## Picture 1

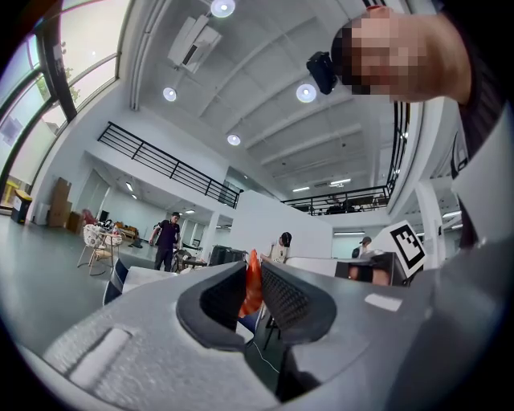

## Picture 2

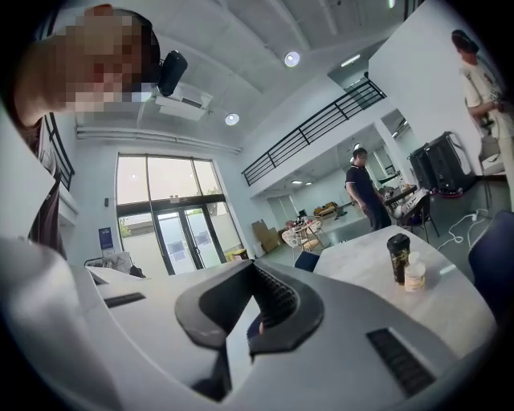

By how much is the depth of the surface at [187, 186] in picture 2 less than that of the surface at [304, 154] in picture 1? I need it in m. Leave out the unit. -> 2.08
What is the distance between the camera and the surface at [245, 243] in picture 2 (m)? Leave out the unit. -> 4.34
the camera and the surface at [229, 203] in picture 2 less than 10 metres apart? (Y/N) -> Y
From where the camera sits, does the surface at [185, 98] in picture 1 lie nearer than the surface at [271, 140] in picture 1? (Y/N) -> Y
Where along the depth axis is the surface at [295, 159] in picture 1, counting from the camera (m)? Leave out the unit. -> 6.30
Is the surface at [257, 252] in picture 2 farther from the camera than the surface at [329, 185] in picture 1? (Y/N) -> N
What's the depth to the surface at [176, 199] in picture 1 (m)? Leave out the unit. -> 4.73
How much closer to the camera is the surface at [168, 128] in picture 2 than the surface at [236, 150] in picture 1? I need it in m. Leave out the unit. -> 2.71
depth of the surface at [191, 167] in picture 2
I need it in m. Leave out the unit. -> 4.14
